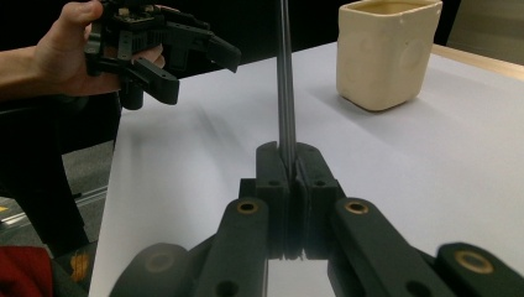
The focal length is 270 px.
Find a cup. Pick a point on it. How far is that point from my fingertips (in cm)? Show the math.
Where the fingertips would meet: pixel (282, 163), depth ≈ 11.2 cm
Cup: pixel (386, 27), depth ≈ 25.7 cm
Forward = object depth − fingertip depth = 25.7 − 11.2 = 14.5 cm
Right of the fingertips ≈ 11.1 cm
Down from the fingertips ≈ -12.2 cm
Straight-line distance = √(forward² + right² + down²) = √(14.5² + 11.1² + (-12.2)²) = 22.0 cm
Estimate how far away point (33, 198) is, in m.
0.400
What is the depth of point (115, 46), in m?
0.237
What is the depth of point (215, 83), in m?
0.459
